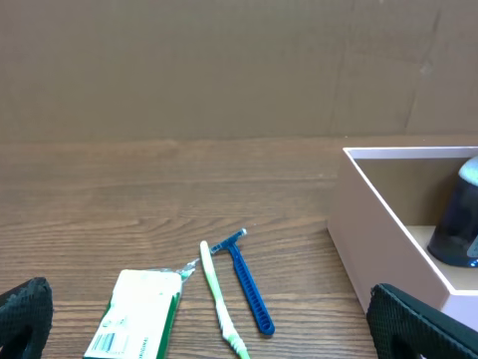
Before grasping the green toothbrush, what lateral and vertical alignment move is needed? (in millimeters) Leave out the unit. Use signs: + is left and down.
[-14, +149]

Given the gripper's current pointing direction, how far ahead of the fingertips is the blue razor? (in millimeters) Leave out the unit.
213

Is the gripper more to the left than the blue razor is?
Yes.

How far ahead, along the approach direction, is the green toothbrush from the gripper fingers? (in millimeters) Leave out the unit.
104

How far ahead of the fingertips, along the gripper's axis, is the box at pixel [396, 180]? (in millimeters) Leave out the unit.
240

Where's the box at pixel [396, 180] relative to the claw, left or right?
right

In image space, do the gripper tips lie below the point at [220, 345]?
No.

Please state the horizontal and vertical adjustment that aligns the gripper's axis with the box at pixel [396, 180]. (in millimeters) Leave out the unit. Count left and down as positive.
[-197, +80]

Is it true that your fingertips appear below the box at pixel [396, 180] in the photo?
Yes.

